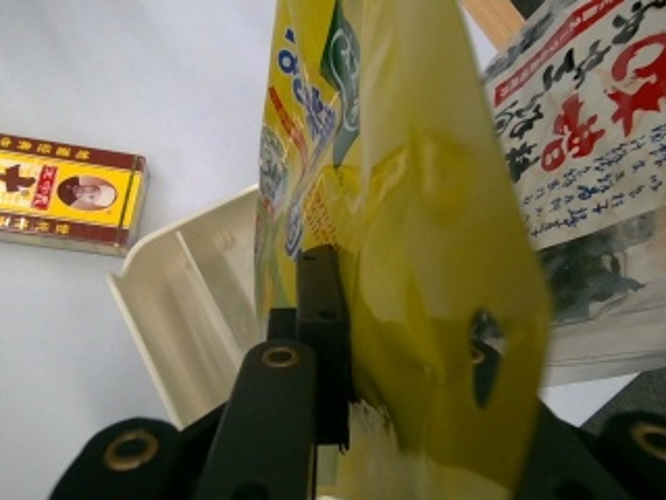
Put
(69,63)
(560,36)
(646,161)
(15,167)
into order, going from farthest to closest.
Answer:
(69,63), (15,167), (560,36), (646,161)

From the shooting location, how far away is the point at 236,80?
0.33m

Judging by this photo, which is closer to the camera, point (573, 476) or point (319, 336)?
point (573, 476)

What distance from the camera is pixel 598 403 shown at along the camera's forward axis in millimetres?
325

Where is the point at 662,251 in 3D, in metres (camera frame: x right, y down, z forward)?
(0.090, 0.000, 0.128)

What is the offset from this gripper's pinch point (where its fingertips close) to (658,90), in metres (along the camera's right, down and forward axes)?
(0.092, -0.053, 0.023)

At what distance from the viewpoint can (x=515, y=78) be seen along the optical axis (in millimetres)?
205

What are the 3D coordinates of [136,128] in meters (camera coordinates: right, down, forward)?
(-0.134, -0.083, 0.299)

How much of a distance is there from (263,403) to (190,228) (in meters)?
0.19

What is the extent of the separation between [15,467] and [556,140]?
0.30 metres

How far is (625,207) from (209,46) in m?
0.30

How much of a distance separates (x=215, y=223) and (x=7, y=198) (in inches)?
4.63

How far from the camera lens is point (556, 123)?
0.17m

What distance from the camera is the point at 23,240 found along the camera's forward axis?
0.25 metres

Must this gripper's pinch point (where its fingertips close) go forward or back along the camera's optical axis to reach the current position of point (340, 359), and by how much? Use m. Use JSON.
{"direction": "back", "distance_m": 0.026}

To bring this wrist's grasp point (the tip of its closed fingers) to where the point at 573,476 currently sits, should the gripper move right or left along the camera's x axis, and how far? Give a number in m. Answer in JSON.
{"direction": "right", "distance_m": 0.026}

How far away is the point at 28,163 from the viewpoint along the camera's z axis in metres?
0.25

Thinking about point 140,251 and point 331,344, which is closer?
point 331,344

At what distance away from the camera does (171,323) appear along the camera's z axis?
255 mm

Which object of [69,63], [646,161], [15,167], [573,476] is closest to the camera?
[573,476]

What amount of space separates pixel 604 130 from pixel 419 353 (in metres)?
0.12

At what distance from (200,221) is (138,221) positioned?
0.06 meters

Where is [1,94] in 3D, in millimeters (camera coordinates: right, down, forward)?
(-218, -102, 282)

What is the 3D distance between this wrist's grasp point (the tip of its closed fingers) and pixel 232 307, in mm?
177

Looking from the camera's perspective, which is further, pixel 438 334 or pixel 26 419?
pixel 26 419

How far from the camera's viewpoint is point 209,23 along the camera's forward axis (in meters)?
0.34

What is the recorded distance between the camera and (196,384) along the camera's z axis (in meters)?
0.25
